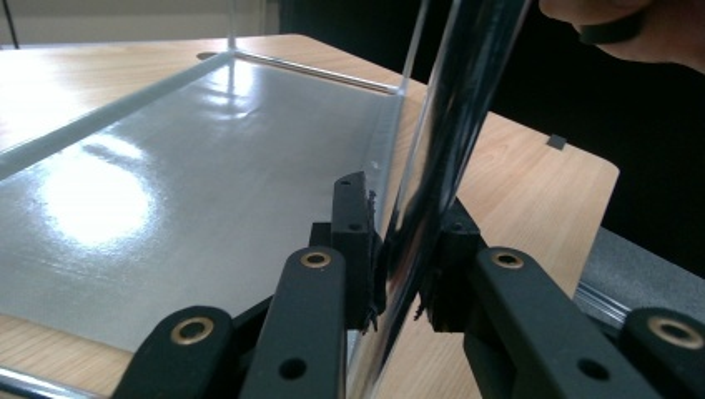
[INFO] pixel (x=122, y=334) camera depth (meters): 0.171
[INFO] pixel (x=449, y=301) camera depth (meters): 0.082
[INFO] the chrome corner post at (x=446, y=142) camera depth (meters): 0.069
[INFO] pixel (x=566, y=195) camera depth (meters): 0.370
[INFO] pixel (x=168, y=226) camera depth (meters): 0.234
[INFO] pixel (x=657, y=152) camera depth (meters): 1.014
